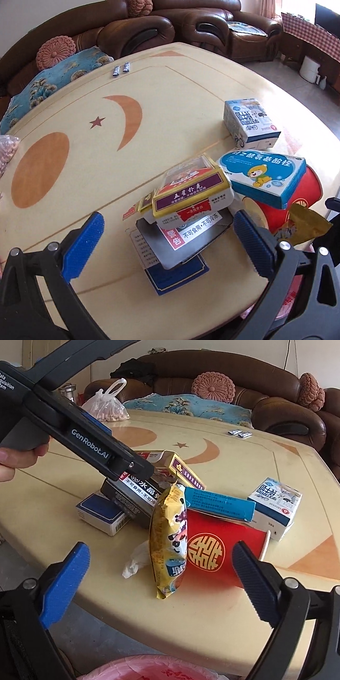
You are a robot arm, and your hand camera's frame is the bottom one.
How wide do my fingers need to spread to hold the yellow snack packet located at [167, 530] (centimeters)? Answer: Roughly 3.0 centimeters
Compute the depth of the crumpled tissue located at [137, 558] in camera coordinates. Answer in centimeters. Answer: Roughly 17.3 centimeters
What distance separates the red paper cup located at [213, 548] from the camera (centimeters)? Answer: Roughly 14.4 centimeters
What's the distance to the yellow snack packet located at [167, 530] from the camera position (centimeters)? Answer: Roughly 13.1 centimeters
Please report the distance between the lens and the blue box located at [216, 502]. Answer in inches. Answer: Roughly 6.1 inches
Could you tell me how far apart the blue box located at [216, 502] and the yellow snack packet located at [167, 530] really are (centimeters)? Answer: Roughly 5.1 centimeters
